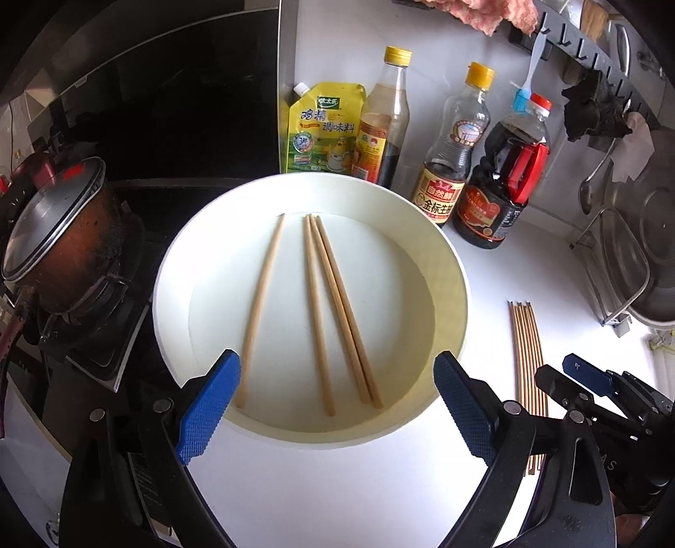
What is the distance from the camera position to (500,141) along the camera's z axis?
25.4 cm

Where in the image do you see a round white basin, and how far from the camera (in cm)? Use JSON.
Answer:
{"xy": [447, 269], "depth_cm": 25.3}

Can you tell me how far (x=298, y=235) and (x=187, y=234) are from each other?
133mm

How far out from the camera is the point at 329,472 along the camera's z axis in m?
0.188

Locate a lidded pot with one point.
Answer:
(58, 244)

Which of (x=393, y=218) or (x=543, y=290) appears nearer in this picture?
(x=393, y=218)

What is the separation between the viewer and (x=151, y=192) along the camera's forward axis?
1.288 ft

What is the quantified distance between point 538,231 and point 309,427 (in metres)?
0.580

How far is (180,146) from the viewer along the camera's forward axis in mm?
345

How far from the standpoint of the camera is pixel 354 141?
0.378 metres

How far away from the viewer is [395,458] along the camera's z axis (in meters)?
0.200

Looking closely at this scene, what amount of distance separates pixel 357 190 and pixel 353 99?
0.590 feet

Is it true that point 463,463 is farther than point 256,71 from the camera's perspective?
No

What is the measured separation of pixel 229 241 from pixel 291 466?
259 mm

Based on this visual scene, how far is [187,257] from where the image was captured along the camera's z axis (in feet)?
0.785

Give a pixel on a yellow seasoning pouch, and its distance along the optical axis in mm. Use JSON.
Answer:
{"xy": [322, 131], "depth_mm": 374}

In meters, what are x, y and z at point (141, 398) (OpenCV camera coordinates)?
(-0.215, 0.128, 0.201)

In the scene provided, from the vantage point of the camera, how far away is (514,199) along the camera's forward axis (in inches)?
11.36

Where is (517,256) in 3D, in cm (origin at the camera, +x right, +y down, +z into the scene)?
(32.0, -4.4, 38.0)
